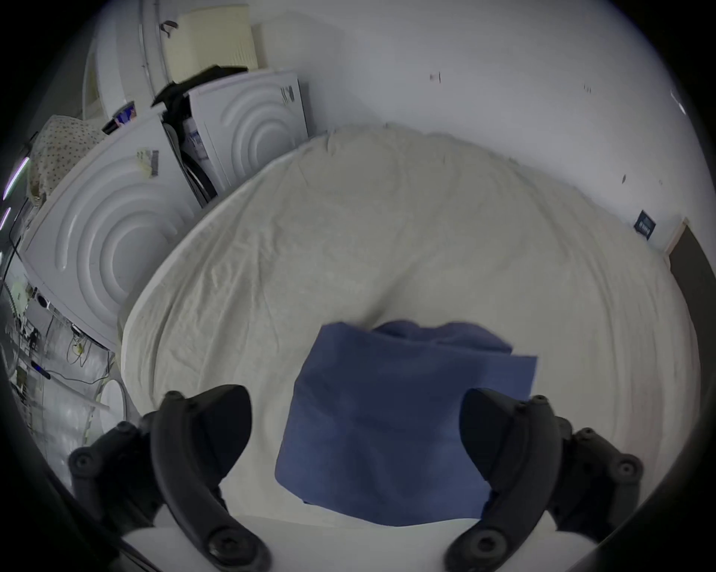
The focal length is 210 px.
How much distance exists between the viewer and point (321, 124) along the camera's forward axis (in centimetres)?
91.9

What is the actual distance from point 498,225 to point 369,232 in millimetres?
239

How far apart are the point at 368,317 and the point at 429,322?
0.070 m

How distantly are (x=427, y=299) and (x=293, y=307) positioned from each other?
0.165m

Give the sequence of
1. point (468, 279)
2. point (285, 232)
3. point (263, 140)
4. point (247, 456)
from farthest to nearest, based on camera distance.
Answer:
1. point (263, 140)
2. point (285, 232)
3. point (468, 279)
4. point (247, 456)

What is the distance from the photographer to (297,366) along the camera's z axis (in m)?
0.212

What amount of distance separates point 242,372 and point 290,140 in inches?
38.79

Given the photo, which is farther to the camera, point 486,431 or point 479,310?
point 479,310

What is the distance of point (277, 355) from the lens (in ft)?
0.721

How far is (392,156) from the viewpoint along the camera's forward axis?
1.646 feet

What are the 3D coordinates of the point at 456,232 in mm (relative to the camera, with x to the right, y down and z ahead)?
(159, -89, 314)

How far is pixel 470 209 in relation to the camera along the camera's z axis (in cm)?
35.1

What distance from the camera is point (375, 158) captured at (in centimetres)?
49.6

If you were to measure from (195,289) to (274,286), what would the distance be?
0.495 feet

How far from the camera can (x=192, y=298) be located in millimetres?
270

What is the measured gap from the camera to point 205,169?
54.6 centimetres

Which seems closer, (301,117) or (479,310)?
(479,310)

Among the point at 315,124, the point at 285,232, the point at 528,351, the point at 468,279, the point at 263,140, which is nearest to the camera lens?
the point at 528,351

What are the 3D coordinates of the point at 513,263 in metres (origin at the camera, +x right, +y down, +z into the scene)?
(0.241, -0.036, 0.273)

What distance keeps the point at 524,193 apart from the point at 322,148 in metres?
0.599

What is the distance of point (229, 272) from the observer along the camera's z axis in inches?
11.55

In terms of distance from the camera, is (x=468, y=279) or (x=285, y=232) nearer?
(x=468, y=279)

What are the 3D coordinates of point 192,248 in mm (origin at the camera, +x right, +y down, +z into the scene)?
(-336, -79, 341)
